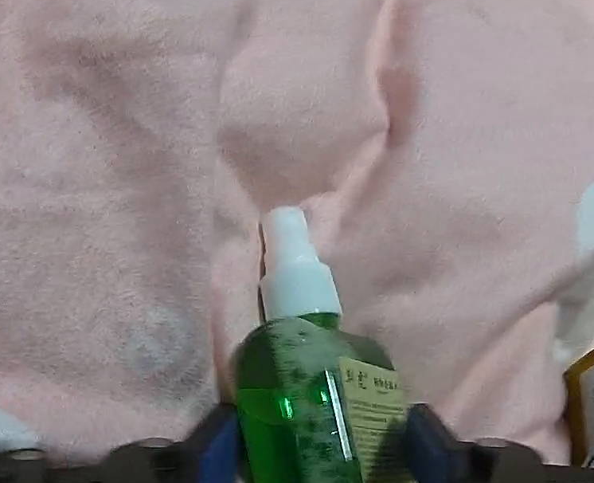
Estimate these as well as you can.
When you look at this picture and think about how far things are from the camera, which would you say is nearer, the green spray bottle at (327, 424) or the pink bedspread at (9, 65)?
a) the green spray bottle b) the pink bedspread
b)
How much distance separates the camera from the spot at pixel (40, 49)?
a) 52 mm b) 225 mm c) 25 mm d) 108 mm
d)
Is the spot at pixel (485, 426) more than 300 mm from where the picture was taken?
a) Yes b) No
b)
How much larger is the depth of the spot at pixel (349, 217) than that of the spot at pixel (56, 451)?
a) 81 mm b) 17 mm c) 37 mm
a)
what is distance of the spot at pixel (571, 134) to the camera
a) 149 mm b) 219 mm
b)
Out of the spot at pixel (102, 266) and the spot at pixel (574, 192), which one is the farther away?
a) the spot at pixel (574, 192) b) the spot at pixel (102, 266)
a)
